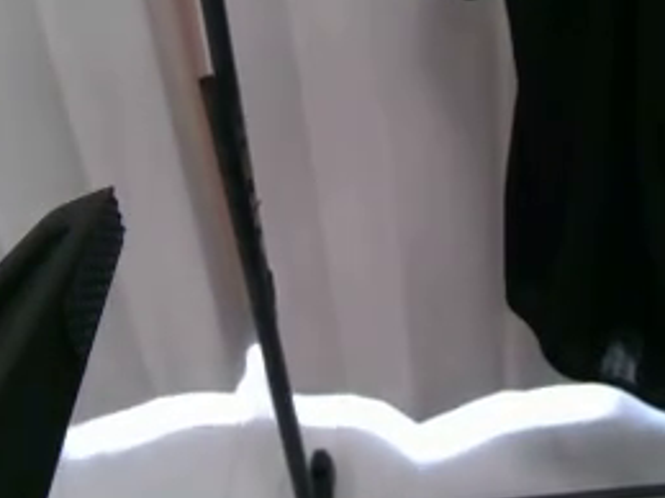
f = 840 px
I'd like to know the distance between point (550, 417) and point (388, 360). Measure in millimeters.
274 millimeters

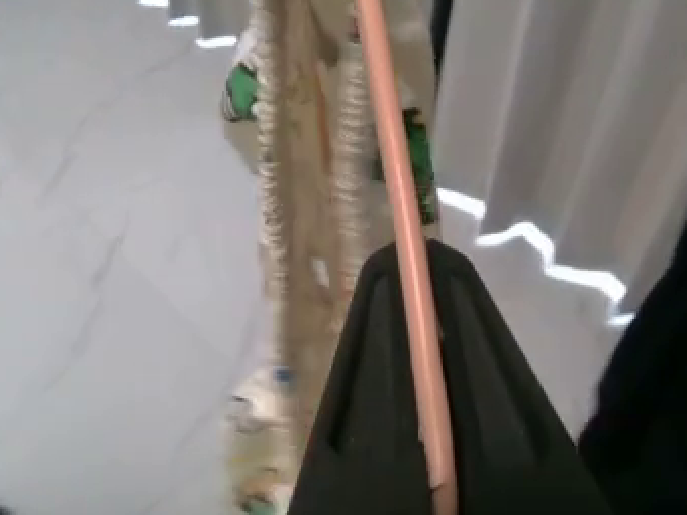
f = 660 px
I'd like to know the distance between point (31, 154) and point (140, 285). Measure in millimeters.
590 millimeters

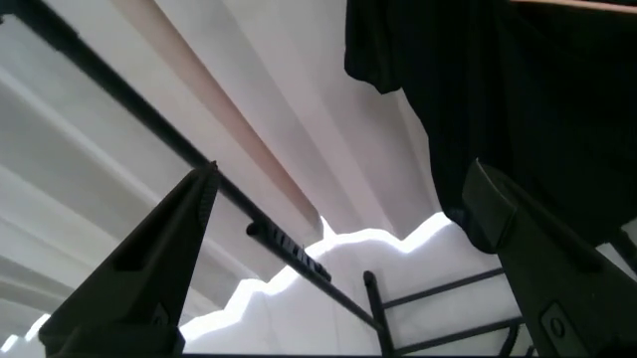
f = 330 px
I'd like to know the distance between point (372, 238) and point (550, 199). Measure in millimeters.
782 millimeters

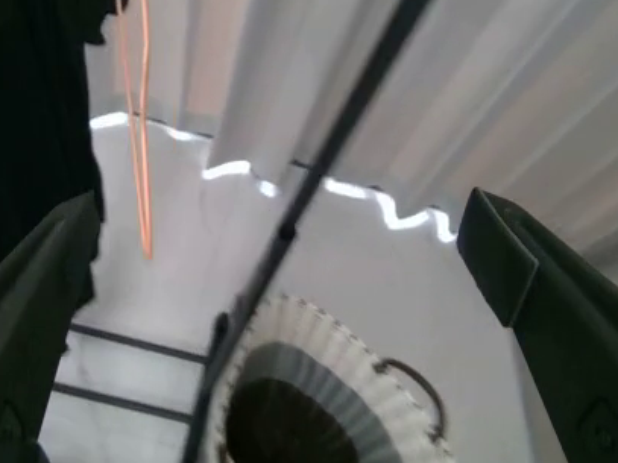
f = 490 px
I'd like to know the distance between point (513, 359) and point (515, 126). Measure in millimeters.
661 millimeters

